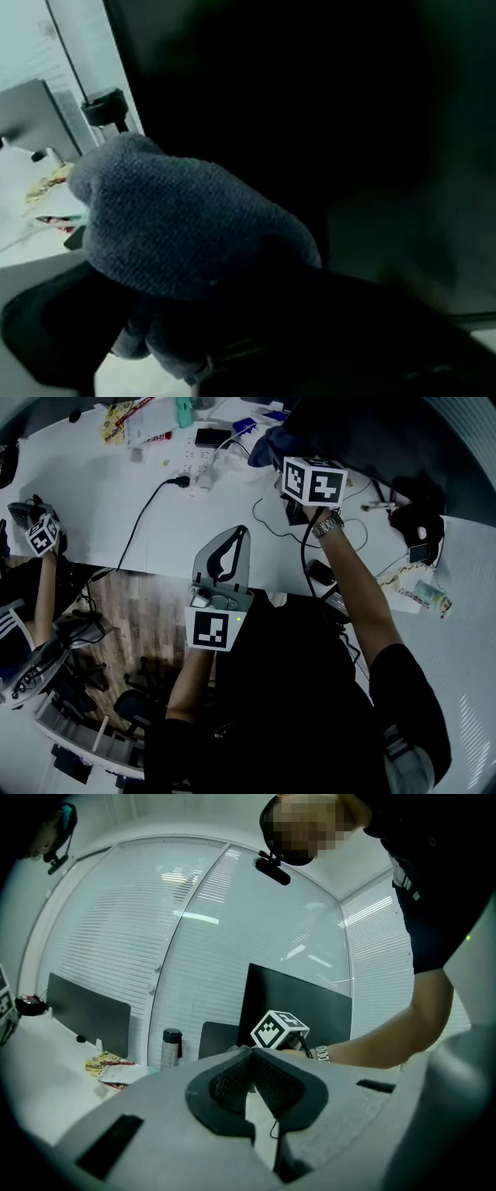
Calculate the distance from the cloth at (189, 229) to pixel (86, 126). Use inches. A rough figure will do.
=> 19 inches
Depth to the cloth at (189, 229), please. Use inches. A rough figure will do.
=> 3 inches
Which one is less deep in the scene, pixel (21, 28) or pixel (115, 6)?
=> pixel (115, 6)
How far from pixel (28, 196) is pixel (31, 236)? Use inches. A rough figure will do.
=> 7 inches
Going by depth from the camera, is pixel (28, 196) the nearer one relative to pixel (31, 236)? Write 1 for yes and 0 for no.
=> 0
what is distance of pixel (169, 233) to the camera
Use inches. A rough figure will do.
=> 3 inches
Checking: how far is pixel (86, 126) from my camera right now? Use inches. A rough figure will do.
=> 15 inches
